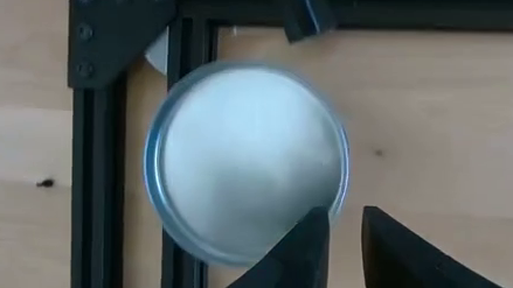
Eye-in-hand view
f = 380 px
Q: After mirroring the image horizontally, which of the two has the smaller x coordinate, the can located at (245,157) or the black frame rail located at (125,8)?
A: The can
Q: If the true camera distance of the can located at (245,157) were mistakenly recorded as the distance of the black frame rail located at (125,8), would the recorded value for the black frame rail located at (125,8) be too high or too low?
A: Too low
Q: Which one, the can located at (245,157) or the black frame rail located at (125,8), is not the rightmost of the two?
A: The black frame rail
